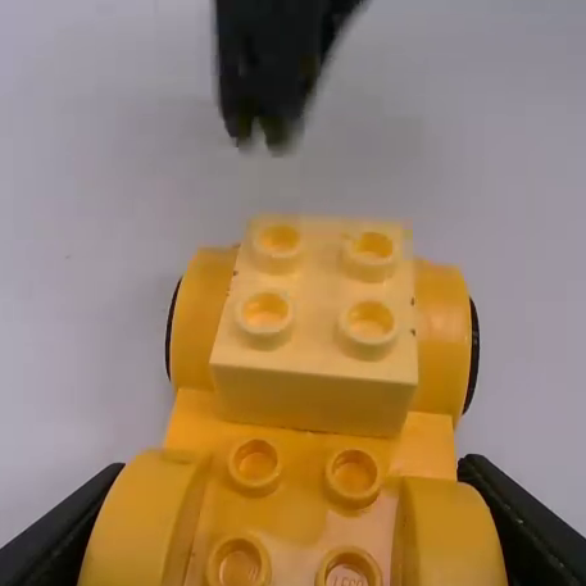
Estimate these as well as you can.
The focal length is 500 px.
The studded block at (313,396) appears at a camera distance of 82 mm.
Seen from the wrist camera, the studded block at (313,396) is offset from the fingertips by 3 mm right.
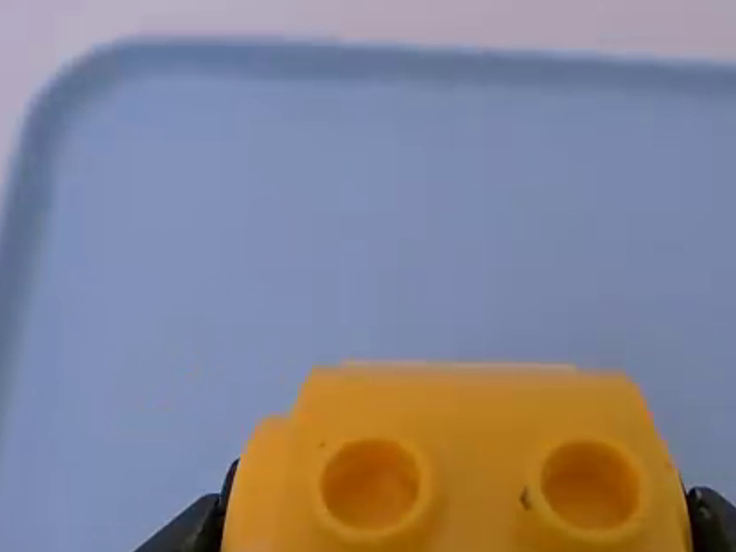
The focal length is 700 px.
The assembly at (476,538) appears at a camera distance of 68 mm.
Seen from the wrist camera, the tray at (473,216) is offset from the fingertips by 3 mm right.
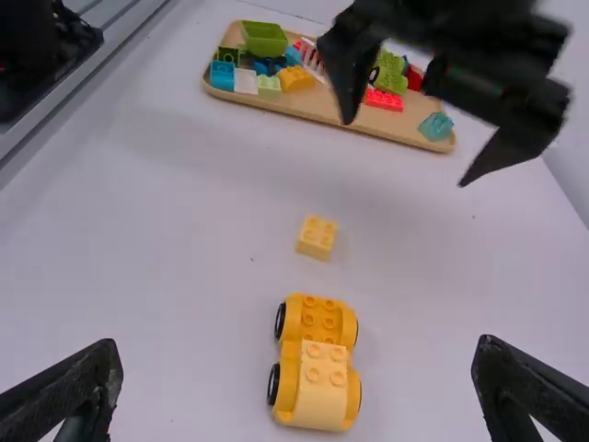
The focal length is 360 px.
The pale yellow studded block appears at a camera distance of 223 mm.
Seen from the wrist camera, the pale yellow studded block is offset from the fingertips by 16 mm right.
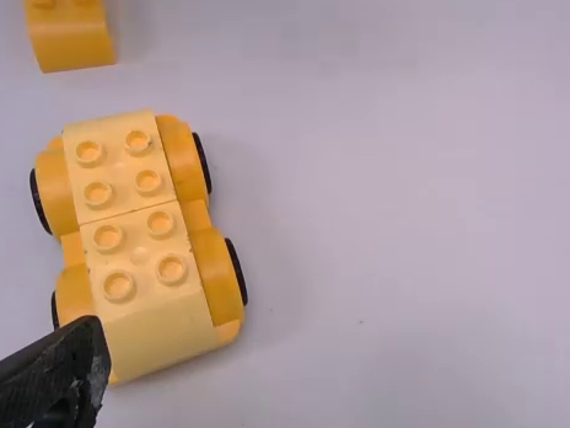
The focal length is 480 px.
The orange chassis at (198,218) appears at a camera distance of 178 mm.
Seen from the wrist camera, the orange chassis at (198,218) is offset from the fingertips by 54 mm left.
